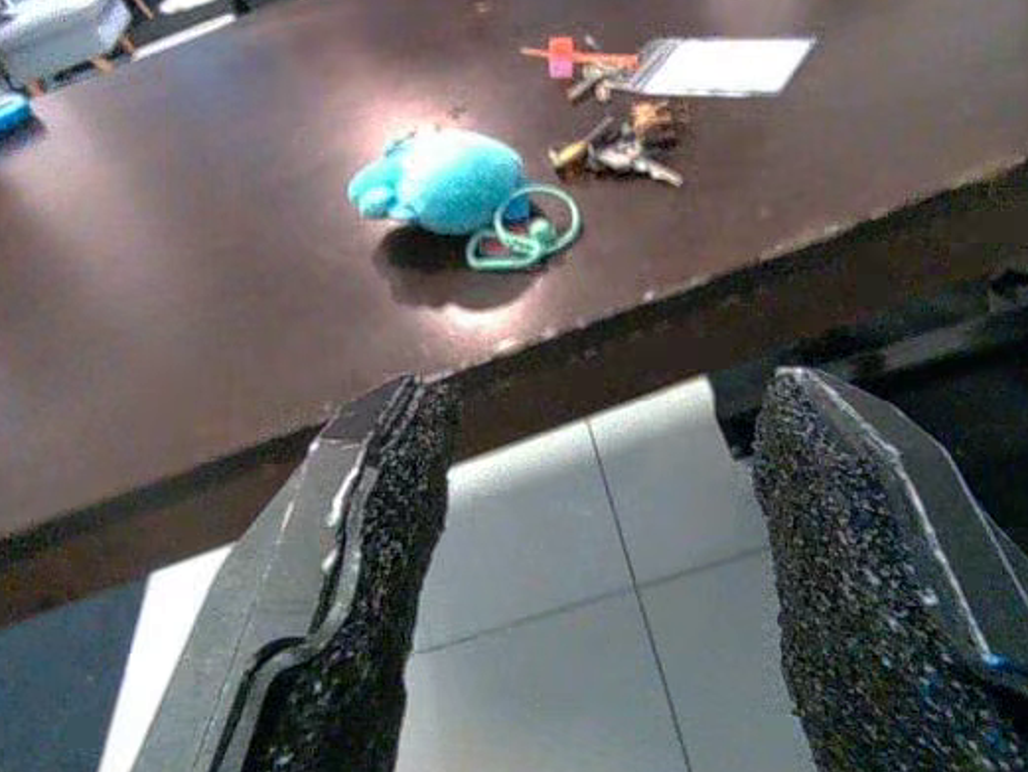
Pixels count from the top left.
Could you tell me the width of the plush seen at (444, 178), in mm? Around 52 mm
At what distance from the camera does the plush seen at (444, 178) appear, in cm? Around 38.3 cm
